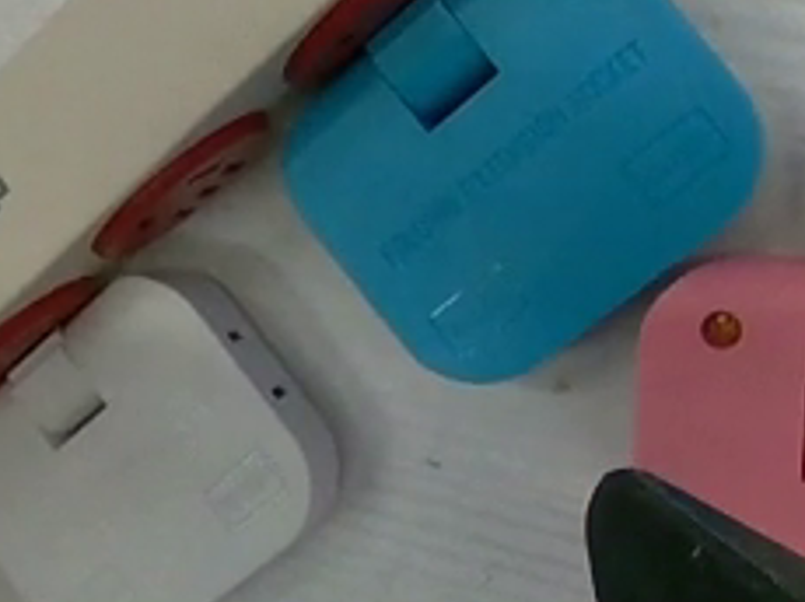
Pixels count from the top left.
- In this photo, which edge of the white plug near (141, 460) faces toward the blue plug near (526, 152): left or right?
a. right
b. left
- a
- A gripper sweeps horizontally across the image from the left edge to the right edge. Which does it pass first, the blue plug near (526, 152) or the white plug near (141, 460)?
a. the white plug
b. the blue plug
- a
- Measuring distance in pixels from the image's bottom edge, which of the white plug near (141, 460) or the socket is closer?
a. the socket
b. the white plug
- b
